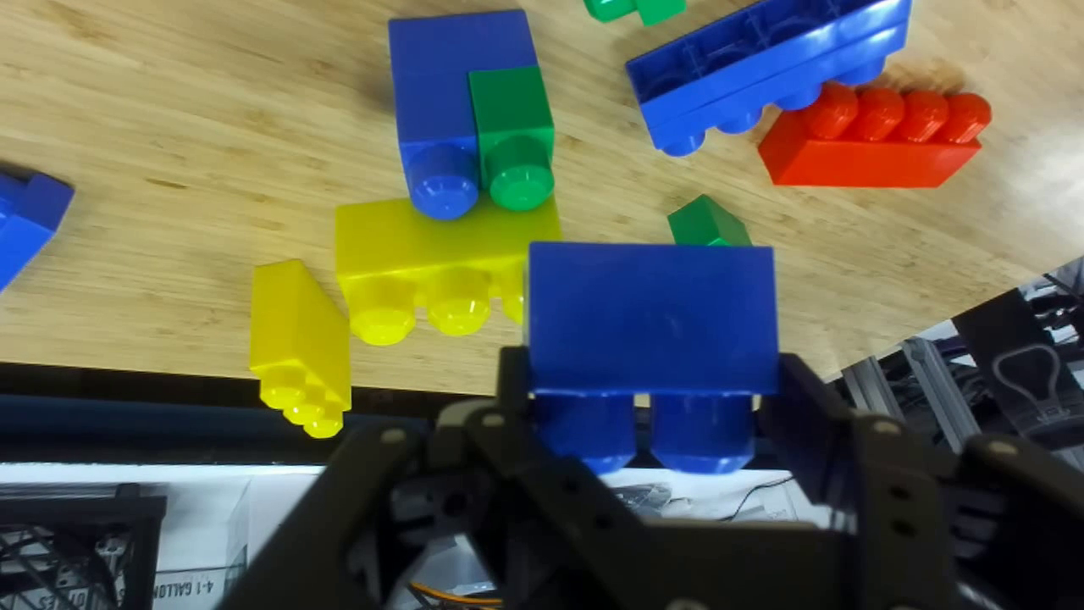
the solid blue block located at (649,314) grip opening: 3.8 cm.
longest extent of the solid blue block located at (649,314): 6.2 cm.
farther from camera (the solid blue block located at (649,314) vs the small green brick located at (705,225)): The small green brick.
